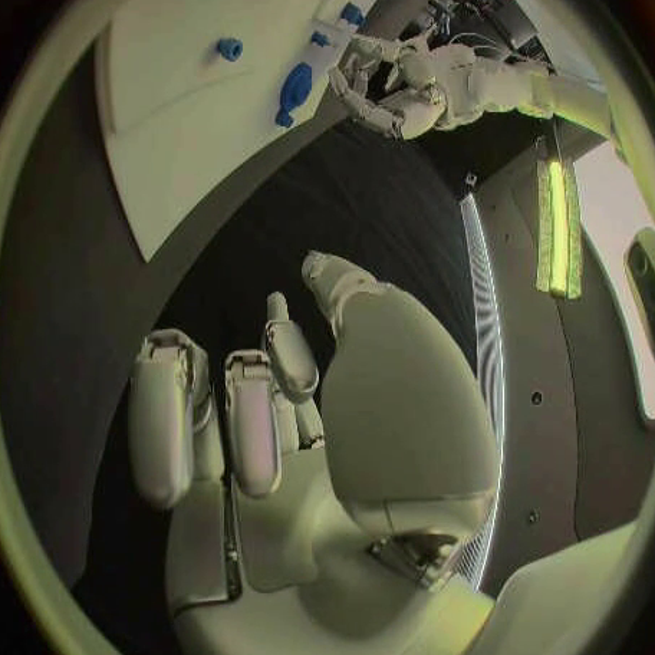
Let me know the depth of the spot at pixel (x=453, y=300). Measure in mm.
about 1429 mm

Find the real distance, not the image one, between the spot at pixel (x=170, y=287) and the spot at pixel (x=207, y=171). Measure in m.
about 0.137 m

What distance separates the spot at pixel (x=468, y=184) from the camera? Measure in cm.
about 212.5 cm

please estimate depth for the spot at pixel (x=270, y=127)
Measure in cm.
about 21.6 cm

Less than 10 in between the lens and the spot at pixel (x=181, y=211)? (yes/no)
yes

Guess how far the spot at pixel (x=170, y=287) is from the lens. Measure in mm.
about 214 mm

